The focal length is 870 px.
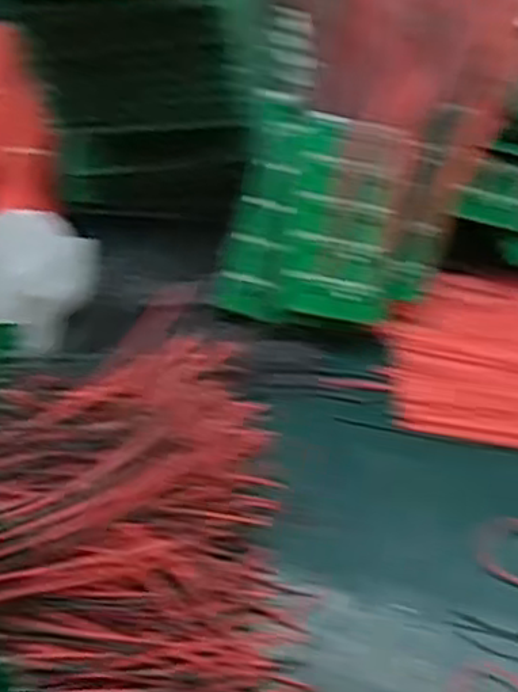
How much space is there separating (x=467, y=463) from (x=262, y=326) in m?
0.12

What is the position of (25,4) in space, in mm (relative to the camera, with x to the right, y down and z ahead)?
(-102, -148, 410)

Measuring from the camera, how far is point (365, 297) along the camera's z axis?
44.1cm

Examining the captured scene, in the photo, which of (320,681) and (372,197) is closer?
(320,681)

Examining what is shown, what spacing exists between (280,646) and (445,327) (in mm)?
178

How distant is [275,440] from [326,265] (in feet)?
0.30

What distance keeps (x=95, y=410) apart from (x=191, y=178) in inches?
6.87

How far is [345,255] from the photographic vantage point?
44.5 cm

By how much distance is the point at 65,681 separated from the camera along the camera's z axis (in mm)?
346

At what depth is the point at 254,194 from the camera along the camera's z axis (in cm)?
46.0

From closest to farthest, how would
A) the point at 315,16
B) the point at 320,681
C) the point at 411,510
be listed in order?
the point at 320,681
the point at 411,510
the point at 315,16

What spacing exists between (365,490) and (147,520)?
117 millimetres

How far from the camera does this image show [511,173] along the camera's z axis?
45.9 centimetres

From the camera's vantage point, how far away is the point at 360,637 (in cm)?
37.1

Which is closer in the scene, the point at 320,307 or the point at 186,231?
the point at 320,307

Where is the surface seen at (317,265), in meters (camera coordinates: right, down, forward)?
(0.030, -0.040, 0.445)

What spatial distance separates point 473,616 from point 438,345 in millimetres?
136

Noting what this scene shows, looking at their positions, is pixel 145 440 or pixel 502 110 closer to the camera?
pixel 145 440

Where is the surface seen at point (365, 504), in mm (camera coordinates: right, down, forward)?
(53, 79, 427)

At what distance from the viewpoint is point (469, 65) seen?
1.483 feet

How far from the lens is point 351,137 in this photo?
1.464 feet

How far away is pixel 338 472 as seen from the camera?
0.43 m

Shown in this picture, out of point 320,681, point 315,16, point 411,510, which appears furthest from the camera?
point 315,16
